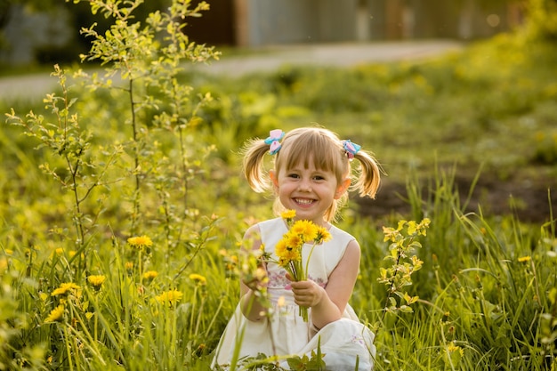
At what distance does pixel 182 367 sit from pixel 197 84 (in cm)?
668

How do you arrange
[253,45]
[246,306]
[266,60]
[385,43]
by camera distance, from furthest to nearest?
[385,43], [253,45], [266,60], [246,306]

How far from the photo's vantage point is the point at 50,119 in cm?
631

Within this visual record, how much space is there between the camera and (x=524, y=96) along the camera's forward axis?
889cm

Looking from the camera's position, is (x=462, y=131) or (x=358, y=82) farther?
(x=358, y=82)

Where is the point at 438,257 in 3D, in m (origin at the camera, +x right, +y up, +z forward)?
(0.64, -0.29, 2.81)

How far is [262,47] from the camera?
23.0 m

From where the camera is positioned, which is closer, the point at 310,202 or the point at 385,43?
the point at 310,202

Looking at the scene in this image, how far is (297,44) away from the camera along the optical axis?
2636 centimetres

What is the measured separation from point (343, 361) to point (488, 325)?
535 mm

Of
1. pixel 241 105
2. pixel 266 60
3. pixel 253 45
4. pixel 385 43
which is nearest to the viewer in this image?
pixel 241 105

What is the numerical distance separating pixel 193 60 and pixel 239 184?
2.73 m

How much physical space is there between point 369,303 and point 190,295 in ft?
2.16

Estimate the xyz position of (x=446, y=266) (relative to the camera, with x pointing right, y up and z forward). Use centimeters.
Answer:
(67, -32, 279)

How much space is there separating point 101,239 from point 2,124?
359 centimetres

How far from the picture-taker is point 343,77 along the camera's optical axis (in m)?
10.7

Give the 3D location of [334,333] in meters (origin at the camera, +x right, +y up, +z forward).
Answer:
(0.16, -0.42, 1.99)

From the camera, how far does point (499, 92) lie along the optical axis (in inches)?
384

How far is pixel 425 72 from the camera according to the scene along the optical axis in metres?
11.7

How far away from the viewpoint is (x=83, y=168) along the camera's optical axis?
2449 mm

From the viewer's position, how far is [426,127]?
770cm

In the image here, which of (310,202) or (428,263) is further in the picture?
(428,263)

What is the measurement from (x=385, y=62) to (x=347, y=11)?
1658 centimetres
